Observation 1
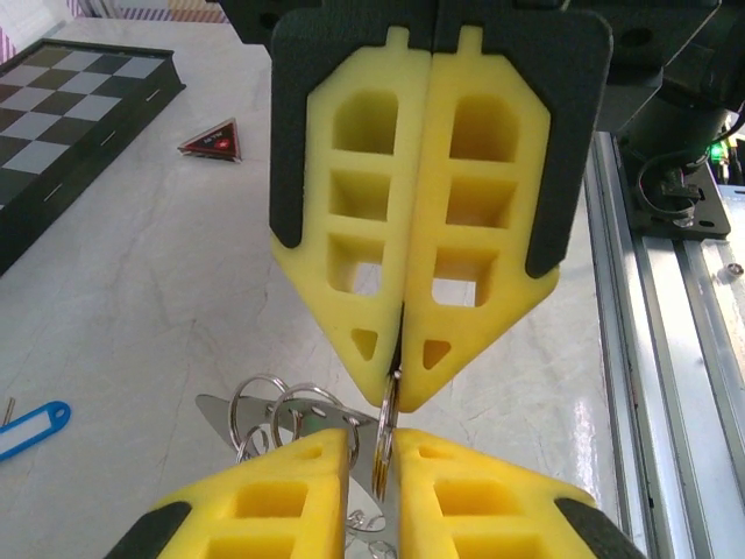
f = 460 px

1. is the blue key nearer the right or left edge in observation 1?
left
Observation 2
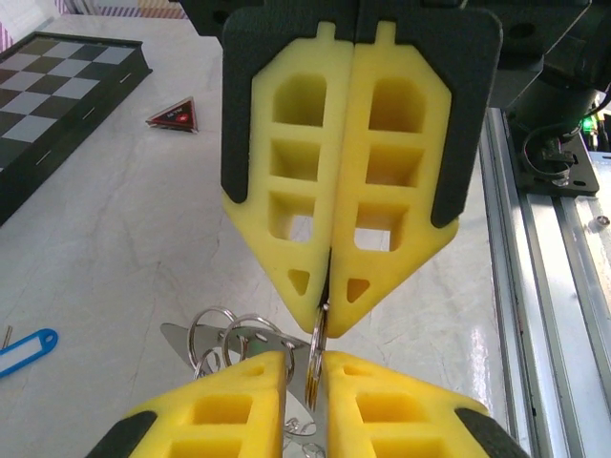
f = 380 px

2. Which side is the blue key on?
left
